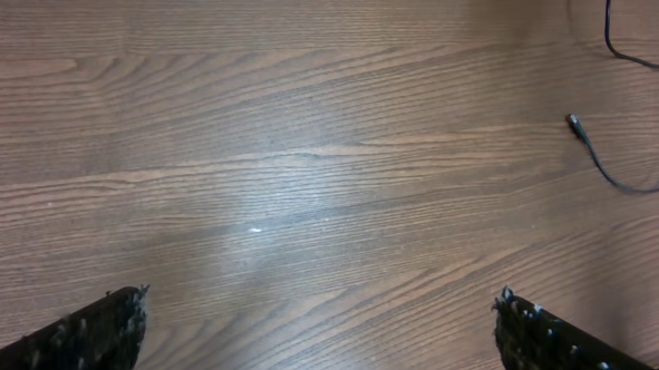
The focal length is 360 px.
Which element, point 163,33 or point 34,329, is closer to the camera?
point 34,329

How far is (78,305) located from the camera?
33.7cm

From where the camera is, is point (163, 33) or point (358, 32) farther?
point (358, 32)

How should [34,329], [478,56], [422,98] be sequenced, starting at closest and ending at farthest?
[34,329] → [422,98] → [478,56]

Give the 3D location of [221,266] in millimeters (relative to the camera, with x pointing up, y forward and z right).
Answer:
(-85, 375, -112)

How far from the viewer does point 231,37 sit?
41.3 cm

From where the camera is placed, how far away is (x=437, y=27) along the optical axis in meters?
0.492

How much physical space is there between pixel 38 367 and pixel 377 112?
0.421m

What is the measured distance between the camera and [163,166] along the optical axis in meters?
0.374

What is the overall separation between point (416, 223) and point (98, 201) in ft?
1.136

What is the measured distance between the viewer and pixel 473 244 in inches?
18.03

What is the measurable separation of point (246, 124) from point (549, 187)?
0.415 metres

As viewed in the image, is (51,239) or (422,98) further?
(422,98)

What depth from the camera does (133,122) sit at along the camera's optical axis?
1.220 feet

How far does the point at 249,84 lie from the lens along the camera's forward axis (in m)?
0.410

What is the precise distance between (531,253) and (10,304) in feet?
1.892

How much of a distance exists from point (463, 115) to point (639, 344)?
40.4cm

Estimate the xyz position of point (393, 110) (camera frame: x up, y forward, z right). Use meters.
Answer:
(0.093, 0.455, 0.080)

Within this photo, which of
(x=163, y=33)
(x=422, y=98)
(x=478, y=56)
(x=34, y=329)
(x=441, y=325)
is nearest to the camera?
(x=34, y=329)

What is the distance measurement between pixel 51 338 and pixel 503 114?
53.8cm

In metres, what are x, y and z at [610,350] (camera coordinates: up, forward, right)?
(-0.030, 0.067, 0.052)

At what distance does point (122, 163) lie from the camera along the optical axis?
0.363 meters

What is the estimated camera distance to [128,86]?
1.232ft
